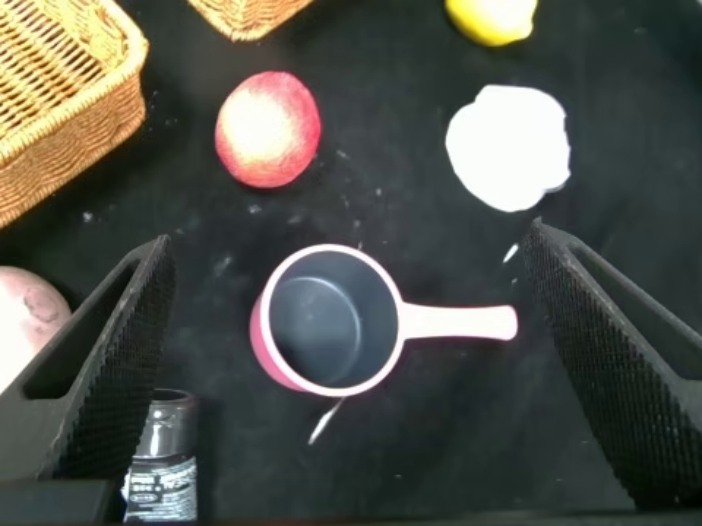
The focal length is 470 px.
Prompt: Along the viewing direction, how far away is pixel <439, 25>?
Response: 44.6cm.

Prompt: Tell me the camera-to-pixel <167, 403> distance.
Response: 23.2cm.

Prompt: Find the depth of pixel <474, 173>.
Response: 40.6cm.

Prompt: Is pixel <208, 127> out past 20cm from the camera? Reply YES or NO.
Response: YES.

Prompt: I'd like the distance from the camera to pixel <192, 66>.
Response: 34.0cm.

